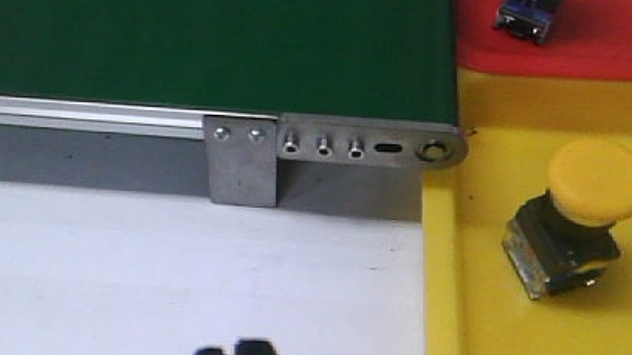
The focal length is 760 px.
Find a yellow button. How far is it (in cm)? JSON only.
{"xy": [597, 179], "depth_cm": 29.6}
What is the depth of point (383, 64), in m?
0.343
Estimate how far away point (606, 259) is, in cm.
31.9
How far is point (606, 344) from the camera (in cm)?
33.8
